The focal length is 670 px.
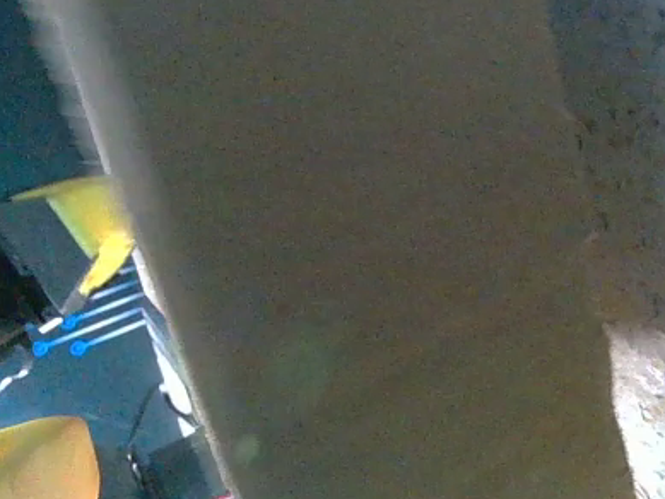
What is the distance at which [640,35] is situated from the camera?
4.23 inches

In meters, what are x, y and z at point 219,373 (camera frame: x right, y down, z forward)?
(-0.012, 0.014, 0.077)

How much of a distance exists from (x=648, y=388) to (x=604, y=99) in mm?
62

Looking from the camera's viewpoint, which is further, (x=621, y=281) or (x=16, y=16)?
(x=16, y=16)

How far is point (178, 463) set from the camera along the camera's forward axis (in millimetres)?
580

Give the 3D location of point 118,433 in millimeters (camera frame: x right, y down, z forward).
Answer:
(-275, 237, 908)

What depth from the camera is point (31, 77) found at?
771mm

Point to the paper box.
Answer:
(347, 212)

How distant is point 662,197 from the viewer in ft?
0.380

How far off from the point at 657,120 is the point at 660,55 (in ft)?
0.038

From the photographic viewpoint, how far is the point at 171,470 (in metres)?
0.578

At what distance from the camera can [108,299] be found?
2.838 feet

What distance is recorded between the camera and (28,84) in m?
0.771

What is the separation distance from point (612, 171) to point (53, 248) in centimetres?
26.8

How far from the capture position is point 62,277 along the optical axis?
32.4 cm

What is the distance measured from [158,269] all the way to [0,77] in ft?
2.600
